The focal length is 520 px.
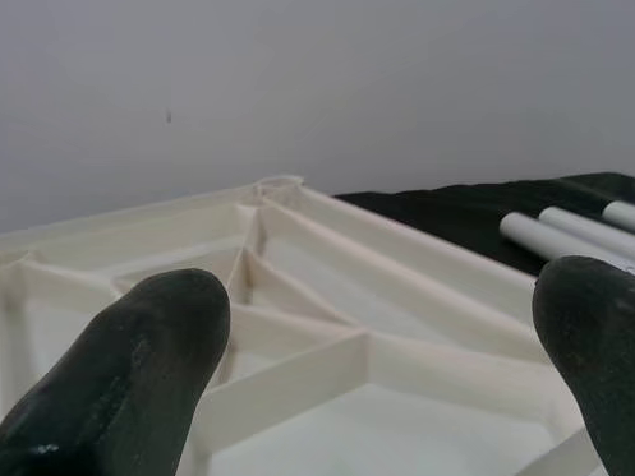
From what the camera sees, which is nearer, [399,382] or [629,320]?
[629,320]

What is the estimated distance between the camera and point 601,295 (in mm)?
78

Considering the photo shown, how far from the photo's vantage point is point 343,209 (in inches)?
18.73

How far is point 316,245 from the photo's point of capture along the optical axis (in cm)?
43.3

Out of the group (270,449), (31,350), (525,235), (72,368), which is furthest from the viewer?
(525,235)

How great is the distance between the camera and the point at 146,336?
71 millimetres

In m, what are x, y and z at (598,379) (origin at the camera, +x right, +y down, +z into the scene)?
(0.044, 0.022, 0.078)

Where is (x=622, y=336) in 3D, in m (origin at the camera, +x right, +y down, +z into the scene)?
(0.044, 0.014, 0.071)

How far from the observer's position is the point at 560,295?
0.089 metres

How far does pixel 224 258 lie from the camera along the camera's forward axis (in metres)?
0.397

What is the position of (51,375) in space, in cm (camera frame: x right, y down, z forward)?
(-3.3, 1.7, 6.4)

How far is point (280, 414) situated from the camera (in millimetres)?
253

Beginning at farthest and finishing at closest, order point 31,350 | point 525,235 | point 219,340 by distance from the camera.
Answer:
point 525,235
point 31,350
point 219,340

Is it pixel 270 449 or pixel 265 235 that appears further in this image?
pixel 265 235

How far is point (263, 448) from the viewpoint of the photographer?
0.764ft

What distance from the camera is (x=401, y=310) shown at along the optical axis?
32.5cm

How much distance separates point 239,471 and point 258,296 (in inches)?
5.88

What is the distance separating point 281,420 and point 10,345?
6.99 inches

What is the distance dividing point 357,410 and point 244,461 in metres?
0.058

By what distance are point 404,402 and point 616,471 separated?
182 mm

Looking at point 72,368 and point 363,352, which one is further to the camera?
point 363,352

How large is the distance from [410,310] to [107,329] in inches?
10.52

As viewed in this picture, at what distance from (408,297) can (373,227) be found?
0.112 meters
